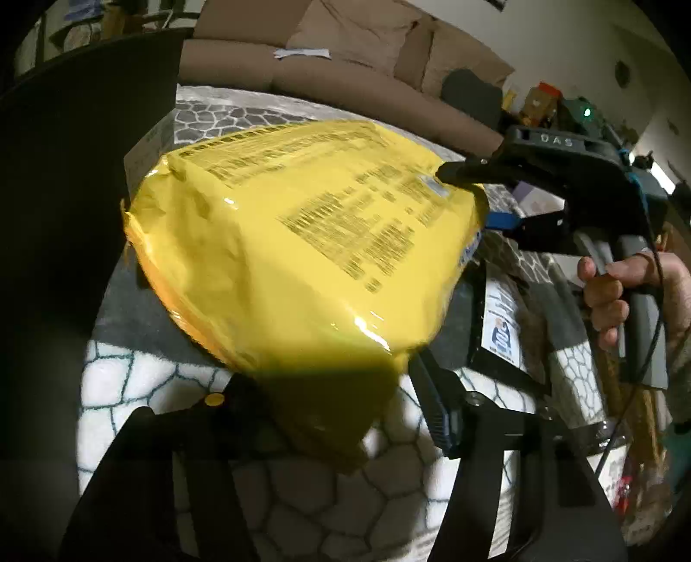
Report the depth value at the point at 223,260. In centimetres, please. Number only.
9
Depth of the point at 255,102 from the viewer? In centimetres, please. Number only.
31
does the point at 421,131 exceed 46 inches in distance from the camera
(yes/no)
No
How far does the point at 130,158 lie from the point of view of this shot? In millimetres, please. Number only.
106
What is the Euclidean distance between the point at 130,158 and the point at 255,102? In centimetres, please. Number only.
27
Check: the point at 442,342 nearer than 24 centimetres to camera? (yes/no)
Yes
